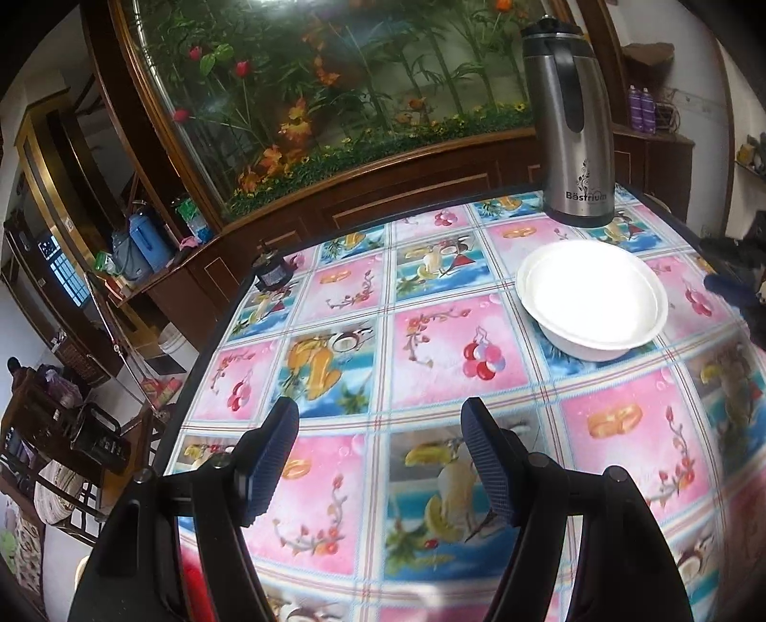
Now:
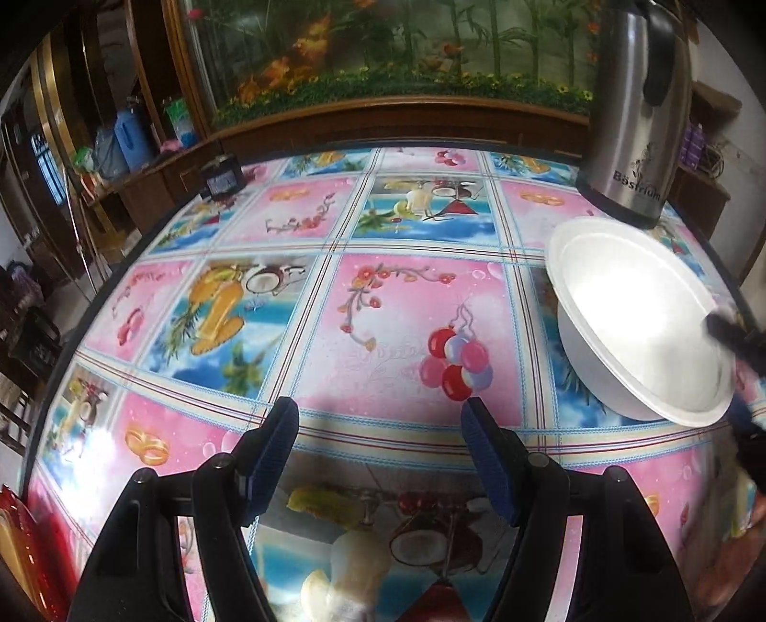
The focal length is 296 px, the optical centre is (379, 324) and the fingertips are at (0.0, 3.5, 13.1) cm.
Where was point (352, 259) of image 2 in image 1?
[402, 315]
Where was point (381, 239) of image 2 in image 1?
[417, 297]
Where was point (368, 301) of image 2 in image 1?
[421, 339]
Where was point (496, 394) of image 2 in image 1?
[510, 371]
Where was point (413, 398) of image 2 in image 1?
[463, 385]
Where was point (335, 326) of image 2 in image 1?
[405, 358]
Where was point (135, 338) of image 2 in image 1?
[248, 402]
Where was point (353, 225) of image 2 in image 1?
[394, 291]
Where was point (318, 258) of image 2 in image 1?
[378, 320]
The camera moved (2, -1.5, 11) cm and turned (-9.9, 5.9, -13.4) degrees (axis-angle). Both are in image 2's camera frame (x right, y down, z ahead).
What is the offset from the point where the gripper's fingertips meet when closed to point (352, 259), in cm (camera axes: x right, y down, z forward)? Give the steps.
Match in image 1: (402, 315)
Lens distortion: small
Corrected for the turn = (402, 315) rotated by (9.9, -5.9, 13.4) degrees = (379, 266)
Parallax in x = 379 - 352 = 27 px
Pixels from centre = 379 - 379 = 0 px
Depth = (focal length * move right - pixels from centre * move ahead) / parallax = (296 * 2 - 0 * 11) / 27 = (592 - 0) / 27 = 592 / 27 = 21.9 cm
Right of the camera = (x - centre x) * depth / focal length = (352 - 379) * 21.9 / 296 = -2.0 cm
Down from the camera = (y - centre y) * depth / focal length = (259 - 324) * 21.9 / 296 = -4.8 cm
Offset = (right, down, depth) - fingertips = (-2.0, -4.8, 21.9) - (0.0, 3.5, 13.1) = (-2.0, -8.3, 8.8) cm
Would closing now pinch that exact spot? no
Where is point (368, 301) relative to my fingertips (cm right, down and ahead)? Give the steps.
Match in image 1: (421, 339)
Lens distortion: small
Corrected for the turn = (421, 339) rotated by (9.9, -5.9, 13.4) degrees = (392, 294)
Parallax in x = 392 - 368 = 24 px
Pixels from centre = 392 - 379 = 13 px
Depth = (focal length * move right - pixels from centre * move ahead) / parallax = (296 * 2 - 13 * 11) / 24 = (592 - 143) / 24 = 449 / 24 = 18.7 cm
Right of the camera = (x - centre x) * depth / focal length = (368 - 379) * 18.7 / 296 = -0.7 cm
Down from the camera = (y - centre y) * depth / focal length = (301 - 324) * 18.7 / 296 = -1.5 cm
Offset = (right, down, depth) - fingertips = (-0.7, -1.5, 18.7) - (0.0, 3.5, 13.1) = (-0.7, -5.0, 5.6) cm
Would closing now pinch that exact spot? no
